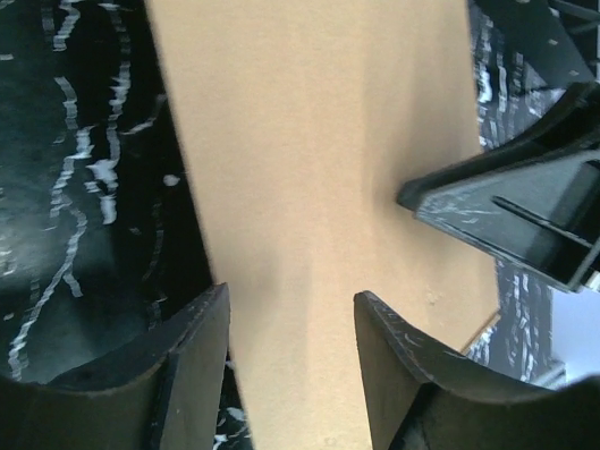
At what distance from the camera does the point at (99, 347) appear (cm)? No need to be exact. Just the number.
18

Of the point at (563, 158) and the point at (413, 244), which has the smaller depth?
point at (563, 158)

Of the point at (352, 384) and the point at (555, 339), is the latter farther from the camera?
yes

